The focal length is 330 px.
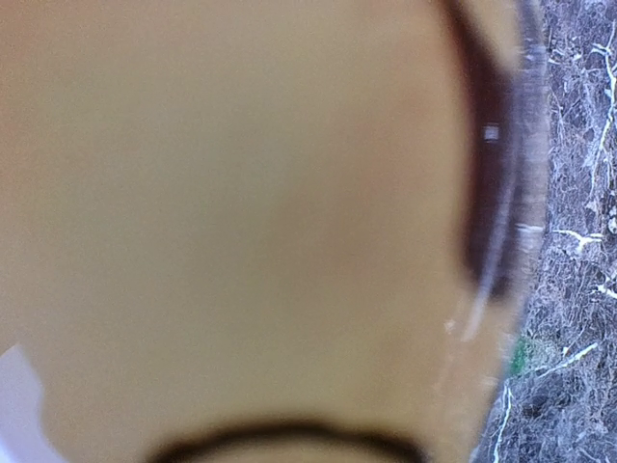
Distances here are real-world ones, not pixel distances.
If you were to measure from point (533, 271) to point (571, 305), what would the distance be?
71 mm

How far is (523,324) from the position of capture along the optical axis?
0.333 metres

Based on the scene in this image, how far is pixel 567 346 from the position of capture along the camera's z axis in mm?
266

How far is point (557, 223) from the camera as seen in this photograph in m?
0.311

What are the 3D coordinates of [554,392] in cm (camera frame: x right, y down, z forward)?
(28.4, 17.7, 26.3)

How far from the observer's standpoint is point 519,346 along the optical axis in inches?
13.07

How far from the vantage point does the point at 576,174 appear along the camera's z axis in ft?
0.951

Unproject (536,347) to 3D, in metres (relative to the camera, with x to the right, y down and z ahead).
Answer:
(0.279, 0.135, 0.306)

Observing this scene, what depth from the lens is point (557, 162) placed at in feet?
1.042

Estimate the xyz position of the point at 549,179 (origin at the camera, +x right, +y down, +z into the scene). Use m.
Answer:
(0.311, -0.066, 0.330)

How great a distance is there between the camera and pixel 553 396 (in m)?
0.262

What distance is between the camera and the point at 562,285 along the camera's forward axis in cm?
29.1

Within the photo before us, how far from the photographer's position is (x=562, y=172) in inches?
12.18

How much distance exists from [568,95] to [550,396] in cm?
36.6
